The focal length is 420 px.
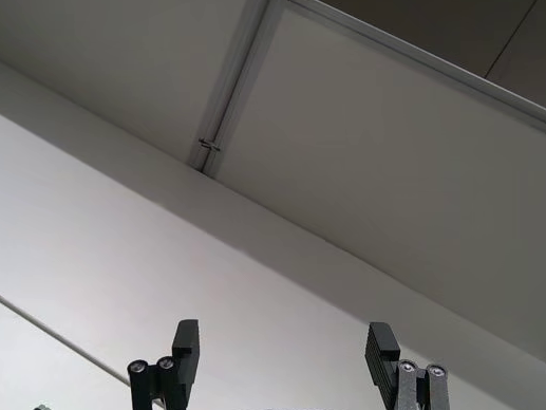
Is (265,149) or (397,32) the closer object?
(265,149)

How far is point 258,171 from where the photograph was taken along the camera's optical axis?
83.2 centimetres

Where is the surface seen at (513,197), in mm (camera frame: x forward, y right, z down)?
(711, 407, -13)

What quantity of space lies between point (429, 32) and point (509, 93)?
63.23 inches

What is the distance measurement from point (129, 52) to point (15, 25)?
11.18 inches

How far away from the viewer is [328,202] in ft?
2.658

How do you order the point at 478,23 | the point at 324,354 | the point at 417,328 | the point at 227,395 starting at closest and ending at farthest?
1. the point at 227,395
2. the point at 324,354
3. the point at 417,328
4. the point at 478,23

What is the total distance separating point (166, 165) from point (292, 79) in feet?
0.961

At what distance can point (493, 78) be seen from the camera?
206.3 cm

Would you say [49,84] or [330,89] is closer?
[330,89]

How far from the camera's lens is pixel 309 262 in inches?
28.59

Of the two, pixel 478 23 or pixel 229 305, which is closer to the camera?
pixel 229 305

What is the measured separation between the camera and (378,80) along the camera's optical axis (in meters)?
0.714

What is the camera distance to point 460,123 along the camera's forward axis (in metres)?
0.699

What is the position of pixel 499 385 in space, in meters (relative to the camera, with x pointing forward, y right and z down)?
(0.641, 0.353, 0.281)

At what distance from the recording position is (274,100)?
0.776 meters

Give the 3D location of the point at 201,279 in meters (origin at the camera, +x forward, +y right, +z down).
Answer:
(0.555, -0.097, 0.101)

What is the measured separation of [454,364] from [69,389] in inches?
21.78

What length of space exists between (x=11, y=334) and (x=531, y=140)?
75.7 cm

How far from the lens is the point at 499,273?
2.493 ft

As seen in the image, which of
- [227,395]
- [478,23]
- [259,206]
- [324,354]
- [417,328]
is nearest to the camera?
[227,395]

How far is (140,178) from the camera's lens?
0.730 m

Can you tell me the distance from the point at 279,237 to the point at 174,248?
0.230 meters
